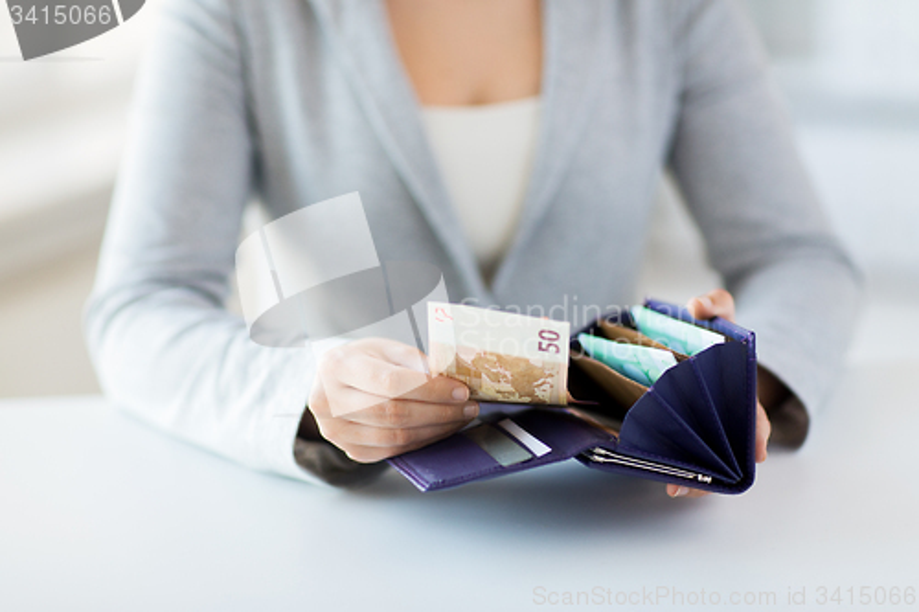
Q: longest dimension the open wallet located at (620, 418)
A: Roughly 0.20 m.
